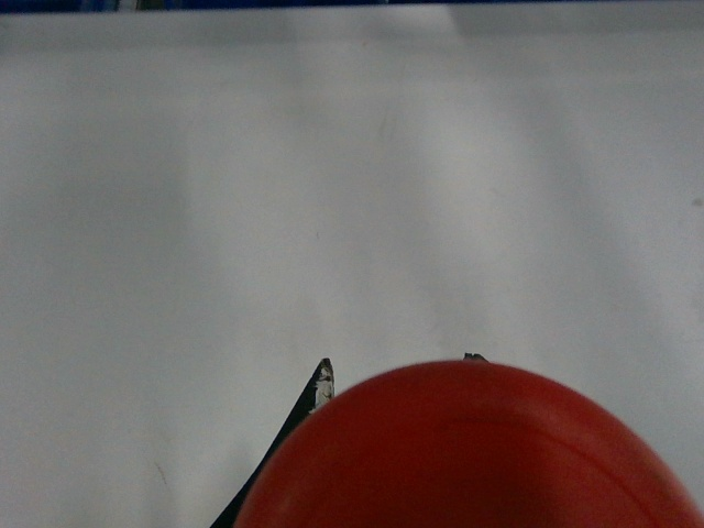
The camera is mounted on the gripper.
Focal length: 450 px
- Would the point at (625, 366) be farther from the viewpoint than the point at (259, 92)?
[A] No
[B] Yes
- [A] No
- Would the point at (518, 358) be farther from the viewpoint than the point at (487, 160)?
[A] No
[B] Yes
- [A] No
- The point at (472, 234) is less than 450 mm from camera, true?
[A] Yes
[B] No
- [A] Yes
